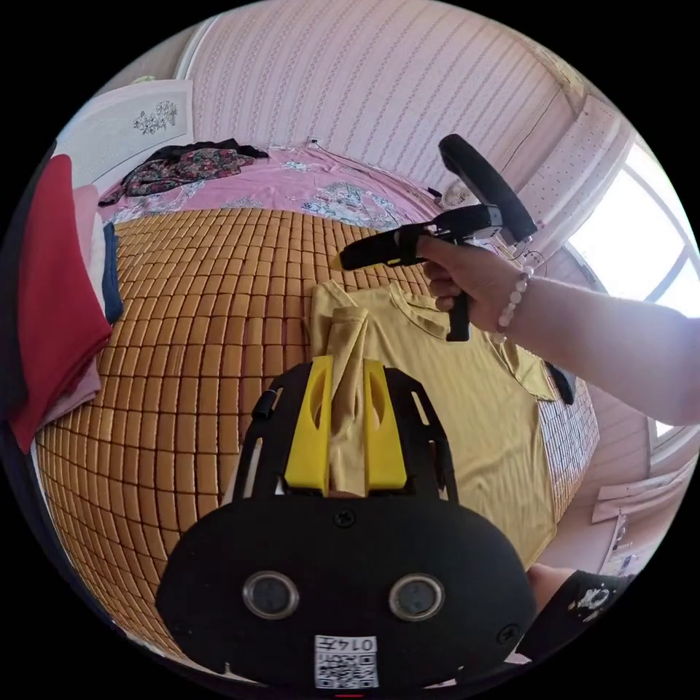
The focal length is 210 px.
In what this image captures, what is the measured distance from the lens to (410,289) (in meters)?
0.50

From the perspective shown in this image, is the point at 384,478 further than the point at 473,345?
No

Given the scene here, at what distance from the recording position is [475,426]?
365 millimetres

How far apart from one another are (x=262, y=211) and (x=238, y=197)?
157mm

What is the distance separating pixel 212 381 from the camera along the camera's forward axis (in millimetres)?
249

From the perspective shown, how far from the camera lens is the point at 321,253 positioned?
457 mm

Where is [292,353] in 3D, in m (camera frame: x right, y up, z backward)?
(-0.091, 0.006, -0.310)

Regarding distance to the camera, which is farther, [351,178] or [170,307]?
[351,178]

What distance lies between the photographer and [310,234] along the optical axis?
483mm

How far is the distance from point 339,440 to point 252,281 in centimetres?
32.0

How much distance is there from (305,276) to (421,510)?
42.3 centimetres

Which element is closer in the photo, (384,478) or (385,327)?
(384,478)

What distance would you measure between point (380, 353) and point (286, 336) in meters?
0.17

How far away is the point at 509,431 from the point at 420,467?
50.1 centimetres

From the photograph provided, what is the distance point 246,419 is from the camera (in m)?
0.24

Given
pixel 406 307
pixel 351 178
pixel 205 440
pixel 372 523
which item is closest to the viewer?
pixel 372 523

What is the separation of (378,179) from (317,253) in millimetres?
1132

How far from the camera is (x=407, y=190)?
108.7cm

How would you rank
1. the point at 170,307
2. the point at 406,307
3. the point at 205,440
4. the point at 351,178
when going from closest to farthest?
the point at 205,440, the point at 170,307, the point at 406,307, the point at 351,178

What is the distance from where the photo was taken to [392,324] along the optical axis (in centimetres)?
41.8

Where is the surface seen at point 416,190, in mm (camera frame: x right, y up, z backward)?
(482, 1229, -1178)

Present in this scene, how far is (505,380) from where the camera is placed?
473 millimetres

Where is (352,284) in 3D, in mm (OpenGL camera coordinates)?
(2, 161, -437)
